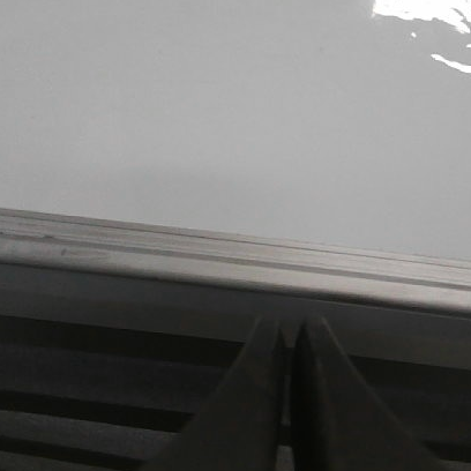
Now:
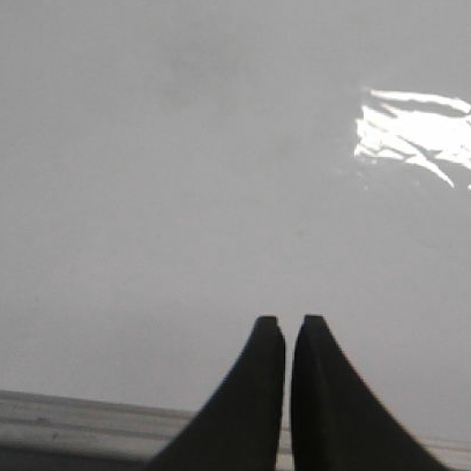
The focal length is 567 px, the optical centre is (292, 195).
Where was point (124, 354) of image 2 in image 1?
[132, 174]
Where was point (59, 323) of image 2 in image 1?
[60, 140]
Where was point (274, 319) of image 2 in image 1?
on the gripper
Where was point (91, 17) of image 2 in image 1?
out of view
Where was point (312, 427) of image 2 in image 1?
on the gripper
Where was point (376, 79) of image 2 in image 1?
out of view
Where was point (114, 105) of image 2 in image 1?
out of view
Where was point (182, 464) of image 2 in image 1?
on the gripper
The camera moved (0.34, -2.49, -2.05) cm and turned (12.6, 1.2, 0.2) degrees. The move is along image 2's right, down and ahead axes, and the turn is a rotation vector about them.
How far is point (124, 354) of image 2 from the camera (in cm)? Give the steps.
Match in image 1: (132, 174)
Lens distortion: small
Corrected for the turn = (132, 174) rotated by (-12.6, -1.2, -0.2) degrees = (116, 301)
Disparity in y = 301 - 354 = -53 px
Pixels from centre = 301 - 195 = 106 px
Depth = (focal length × move down - pixels from centre × move ahead) / disparity = (567 × (-2.49) - 106 × (-2.05)) / (-53) = (-1411.83 - (-217.3)) / (-53) = -1194.53 / (-53) = 22.5 cm
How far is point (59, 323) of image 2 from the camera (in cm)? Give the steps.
Match in image 1: (60, 140)
Lens distortion: small
Corrected for the turn = (60, 140) rotated by (-12.6, -1.2, -0.2) degrees = (45, 266)
Disparity in y = 266 - 323 = -57 px
Pixels from centre = 266 - 195 = 71 px
Depth = (focal length × move down - pixels from centre × move ahead) / disparity = (567 × (-2.49) - 71 × (-2.05)) / (-57) = (-1411.83 - (-145.55)) / (-57) = -1266.28 / (-57) = 22.2 cm
